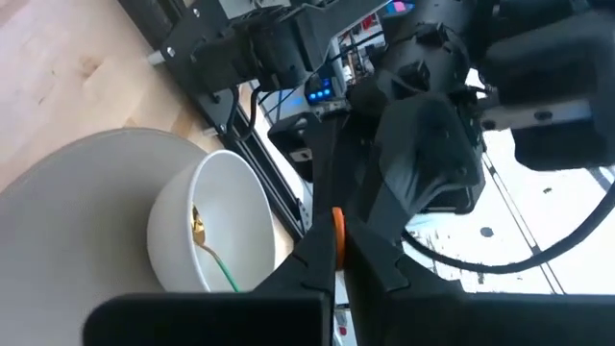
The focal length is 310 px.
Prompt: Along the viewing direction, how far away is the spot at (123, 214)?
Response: Around 26.0 centimeters.

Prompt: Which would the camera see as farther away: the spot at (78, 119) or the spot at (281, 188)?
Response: The spot at (281, 188).

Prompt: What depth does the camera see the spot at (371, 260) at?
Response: Around 7.2 centimeters.

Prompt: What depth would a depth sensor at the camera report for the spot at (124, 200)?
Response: Around 26.4 centimeters.

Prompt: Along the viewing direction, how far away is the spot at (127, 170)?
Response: Around 27.4 centimeters.

